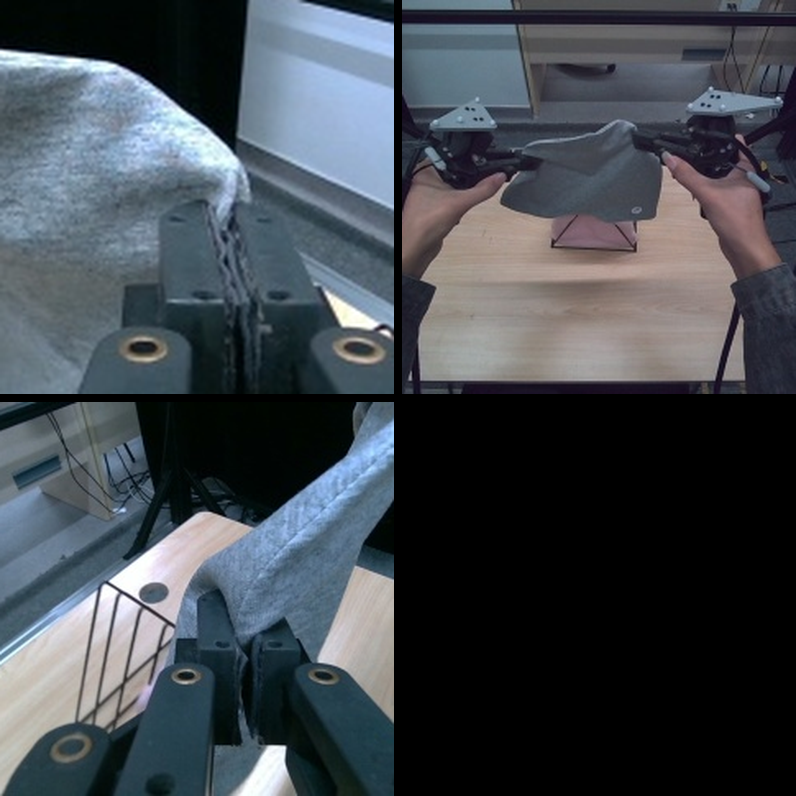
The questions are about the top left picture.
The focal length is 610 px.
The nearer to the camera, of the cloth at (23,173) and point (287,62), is the cloth at (23,173).
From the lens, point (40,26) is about 1.48 meters away.
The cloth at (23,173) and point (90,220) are 0.02 meters apart.
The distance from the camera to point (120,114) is 0.13 meters.
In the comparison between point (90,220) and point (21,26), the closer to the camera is point (90,220).
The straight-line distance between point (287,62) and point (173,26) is 0.38 meters.
